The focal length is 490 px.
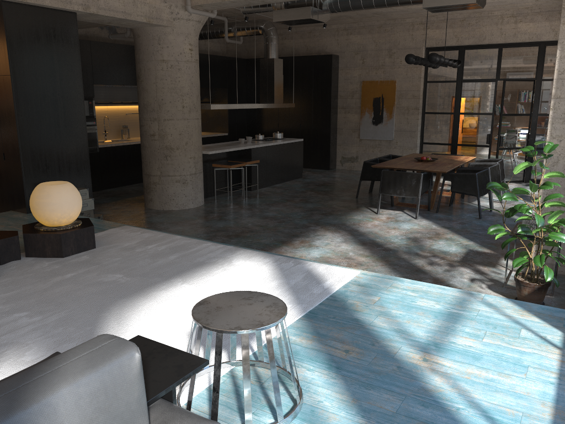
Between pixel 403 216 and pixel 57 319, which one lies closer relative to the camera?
pixel 57 319

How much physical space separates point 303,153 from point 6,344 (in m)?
11.2

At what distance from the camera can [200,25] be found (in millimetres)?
8273

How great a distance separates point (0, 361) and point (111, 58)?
8.69 metres

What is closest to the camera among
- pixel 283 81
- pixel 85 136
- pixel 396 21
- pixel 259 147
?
pixel 85 136

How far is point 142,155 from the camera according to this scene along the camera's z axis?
863cm

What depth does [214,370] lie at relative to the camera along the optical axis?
2.12 metres

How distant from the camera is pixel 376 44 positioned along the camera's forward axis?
40.7 ft

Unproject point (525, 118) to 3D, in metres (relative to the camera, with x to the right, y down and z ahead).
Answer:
(5.50, -2.10, 11.07)

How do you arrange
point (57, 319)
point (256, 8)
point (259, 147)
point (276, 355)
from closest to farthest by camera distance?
point (276, 355) → point (57, 319) → point (256, 8) → point (259, 147)

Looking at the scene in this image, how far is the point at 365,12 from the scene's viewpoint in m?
11.0

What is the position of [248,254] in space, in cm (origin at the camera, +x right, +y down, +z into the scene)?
(-33, 40, 463)

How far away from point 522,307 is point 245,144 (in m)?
7.57

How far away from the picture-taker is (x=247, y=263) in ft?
14.4

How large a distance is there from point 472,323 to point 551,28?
31.5 feet

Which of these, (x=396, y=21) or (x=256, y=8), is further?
(x=396, y=21)

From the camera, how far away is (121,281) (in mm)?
3950

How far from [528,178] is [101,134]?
392 inches

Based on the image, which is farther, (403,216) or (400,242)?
(403,216)

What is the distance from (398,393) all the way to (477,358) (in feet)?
2.08

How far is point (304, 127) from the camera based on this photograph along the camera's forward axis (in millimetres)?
13476

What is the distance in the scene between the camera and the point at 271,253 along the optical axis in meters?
4.68

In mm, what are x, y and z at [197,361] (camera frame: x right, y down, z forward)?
(-351, 614, 2014)
